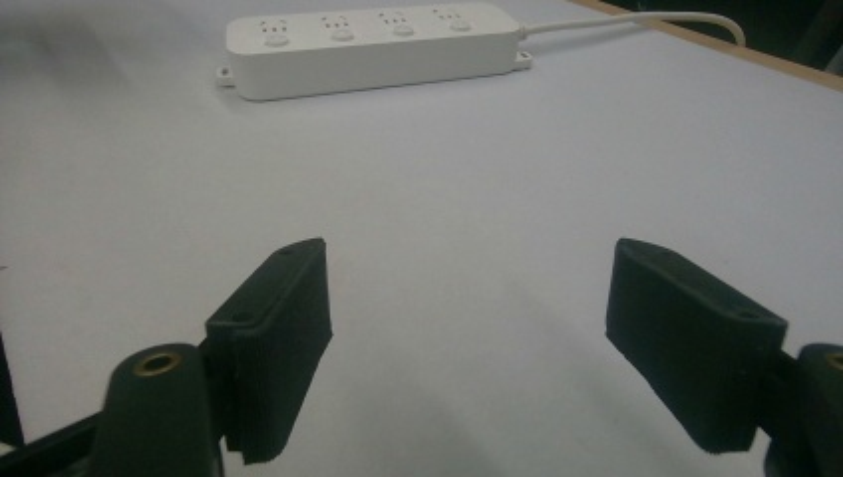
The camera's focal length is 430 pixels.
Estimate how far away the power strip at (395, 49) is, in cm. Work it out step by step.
Actual size ≈ 19.6 cm
Edge pixels: (230, 60), (519, 41)
Apparent size = √((519 - 230)² + (60 - 41)²) = 290 px
Depth = focal length · actual size / apparent size = 430 · 19.6 / 290 = 29.1 cm
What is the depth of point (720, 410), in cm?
7.0
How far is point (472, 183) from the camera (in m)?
0.228
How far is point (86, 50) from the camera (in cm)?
32.5
